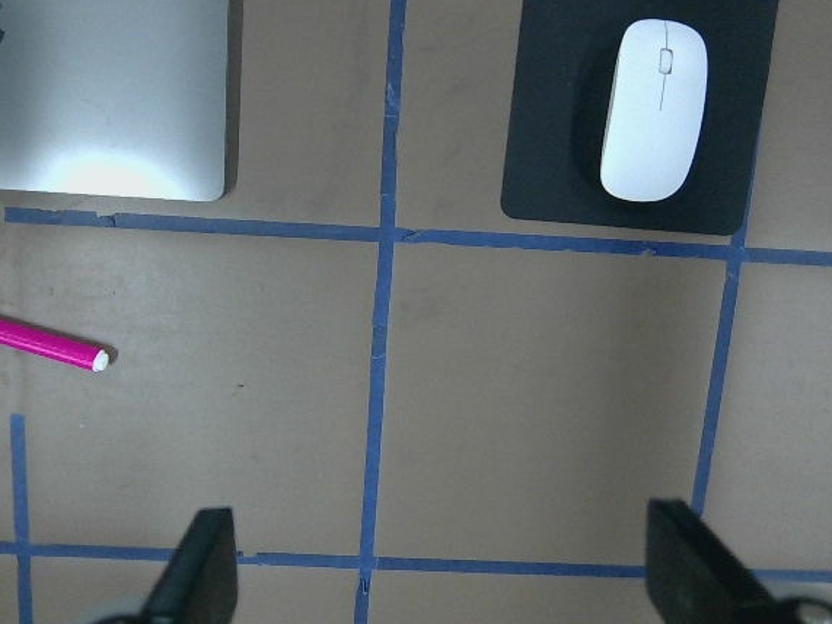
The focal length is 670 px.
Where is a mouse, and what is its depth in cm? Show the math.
Pixel: (660, 76)
Edge pixels: (641, 201), (670, 21)
Span in the image = sqrt((670 - 641)^2 + (201 - 21)^2) = 182 px
True span ≈ 11.2 cm
Depth = focal length * true span / span in the image = 670 * 11.2 / 182 = 41.2 cm
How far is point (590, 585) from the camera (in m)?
0.504
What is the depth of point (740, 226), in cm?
46.0
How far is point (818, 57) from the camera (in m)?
0.441
